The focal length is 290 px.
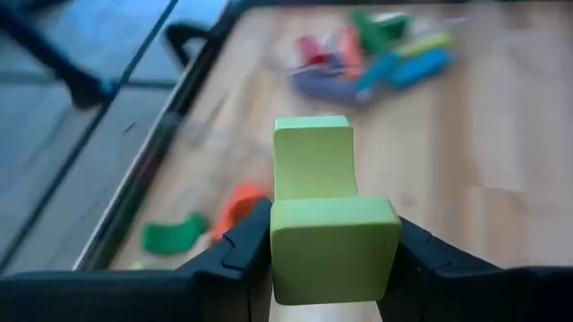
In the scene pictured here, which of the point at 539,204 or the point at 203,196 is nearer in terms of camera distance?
the point at 539,204

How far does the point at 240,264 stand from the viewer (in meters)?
0.061

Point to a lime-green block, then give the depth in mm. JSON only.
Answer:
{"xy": [329, 215], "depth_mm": 73}

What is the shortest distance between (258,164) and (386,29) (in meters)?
0.251

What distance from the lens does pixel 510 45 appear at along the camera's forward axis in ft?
1.185

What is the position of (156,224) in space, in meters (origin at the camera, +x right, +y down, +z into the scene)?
(-0.141, 0.065, 0.307)

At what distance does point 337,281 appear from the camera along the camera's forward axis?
78 millimetres

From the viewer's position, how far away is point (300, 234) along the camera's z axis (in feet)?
0.235

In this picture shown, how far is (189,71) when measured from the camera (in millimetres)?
448

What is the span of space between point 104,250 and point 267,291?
0.316 meters

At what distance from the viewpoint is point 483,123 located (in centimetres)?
31.6

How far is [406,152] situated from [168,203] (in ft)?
0.929

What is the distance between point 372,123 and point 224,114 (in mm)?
199

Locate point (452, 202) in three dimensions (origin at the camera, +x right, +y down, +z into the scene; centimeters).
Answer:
(16.0, 3.8, 28.2)

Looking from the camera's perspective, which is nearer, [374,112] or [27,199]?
[374,112]

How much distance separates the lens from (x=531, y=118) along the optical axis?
308 millimetres

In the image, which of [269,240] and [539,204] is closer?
[269,240]

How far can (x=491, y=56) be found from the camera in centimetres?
35.9
